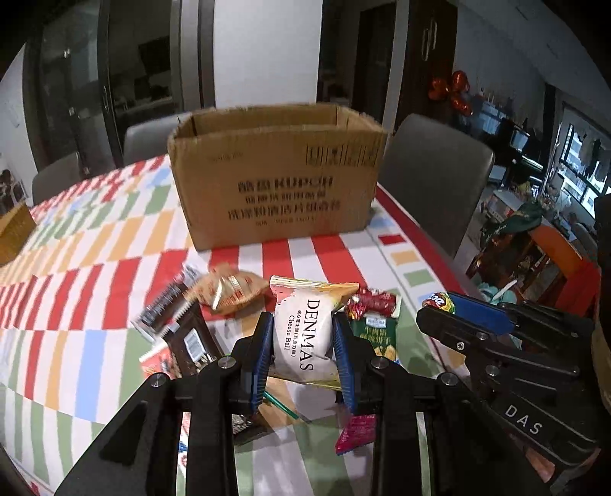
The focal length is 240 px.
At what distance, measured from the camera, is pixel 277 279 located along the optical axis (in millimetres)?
148

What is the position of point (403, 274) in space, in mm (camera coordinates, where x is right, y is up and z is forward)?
(124, -18, 270)

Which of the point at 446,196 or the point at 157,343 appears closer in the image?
the point at 157,343

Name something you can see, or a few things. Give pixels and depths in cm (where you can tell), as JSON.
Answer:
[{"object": "green biscuit pack", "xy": [375, 335], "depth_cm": 20.1}, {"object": "open cardboard box", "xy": [275, 171], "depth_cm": 22.5}, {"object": "striped tablecloth", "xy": [95, 244]}, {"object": "gold packet", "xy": [230, 289], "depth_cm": 20.1}]

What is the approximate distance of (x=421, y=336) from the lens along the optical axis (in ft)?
0.692

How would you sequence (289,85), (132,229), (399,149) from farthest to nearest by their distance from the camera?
(289,85) → (399,149) → (132,229)

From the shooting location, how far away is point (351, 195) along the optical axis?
0.885 ft

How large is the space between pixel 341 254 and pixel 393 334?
0.405ft

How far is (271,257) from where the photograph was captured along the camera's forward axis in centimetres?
28.2

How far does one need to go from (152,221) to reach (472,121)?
3.252 metres

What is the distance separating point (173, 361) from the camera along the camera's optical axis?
167 millimetres

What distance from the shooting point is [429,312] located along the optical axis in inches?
4.89

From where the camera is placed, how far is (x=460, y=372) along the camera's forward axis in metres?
0.179

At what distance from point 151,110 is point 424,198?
11.305 feet

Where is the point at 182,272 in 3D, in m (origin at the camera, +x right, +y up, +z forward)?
(-0.131, -0.014, 0.234)

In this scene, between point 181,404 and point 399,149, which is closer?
point 181,404

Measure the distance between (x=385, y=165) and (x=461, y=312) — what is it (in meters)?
0.763

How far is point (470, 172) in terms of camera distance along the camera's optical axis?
50.1cm
